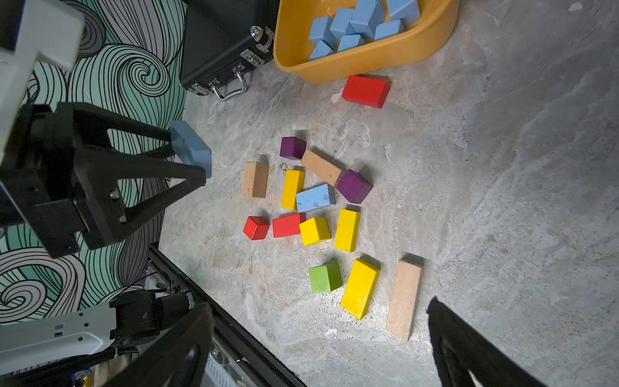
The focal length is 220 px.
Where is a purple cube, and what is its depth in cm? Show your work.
Location: (353, 187)
Endpoints: (341, 178), (365, 196)
Size in pixels = sqrt((365 - 341)**2 + (196 - 178)**2) = 30 px
Actual size ~ 3.7 cm
Distance = focal length * actual size / size in pixels = 220 * 3.7 / 30 = 27.1 cm
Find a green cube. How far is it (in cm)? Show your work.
Location: (325, 277)
Endpoints: (310, 280), (340, 274)
Size in pixels = sqrt((340 - 310)**2 + (280 - 274)**2) = 31 px
Actual size ~ 4.1 cm
Distance = focal length * actual size / size in pixels = 220 * 4.1 / 31 = 29.1 cm
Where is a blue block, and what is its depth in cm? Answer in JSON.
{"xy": [317, 198], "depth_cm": 31.6}
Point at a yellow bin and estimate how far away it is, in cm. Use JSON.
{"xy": [413, 44], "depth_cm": 22.7}
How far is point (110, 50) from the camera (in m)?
0.572
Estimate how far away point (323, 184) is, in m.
0.330
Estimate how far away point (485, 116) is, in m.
0.225
